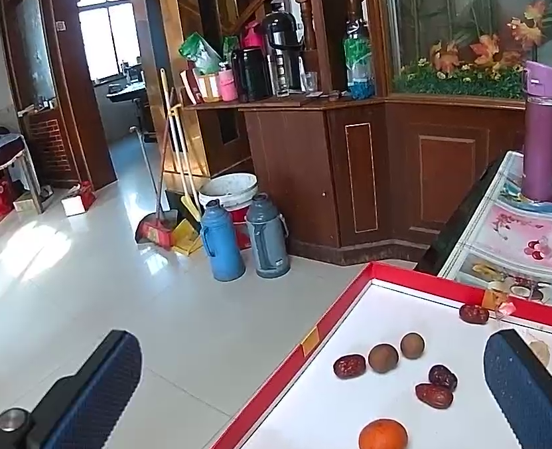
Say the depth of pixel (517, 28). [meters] Approx. 1.101 meters
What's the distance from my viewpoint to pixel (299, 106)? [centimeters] Approx. 155.3 centimeters
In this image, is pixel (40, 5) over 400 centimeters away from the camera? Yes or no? No
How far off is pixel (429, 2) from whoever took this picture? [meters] Approx. 1.290 meters
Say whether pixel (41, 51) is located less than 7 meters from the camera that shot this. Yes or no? Yes
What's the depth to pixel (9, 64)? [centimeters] Approx. 366.4 centimeters
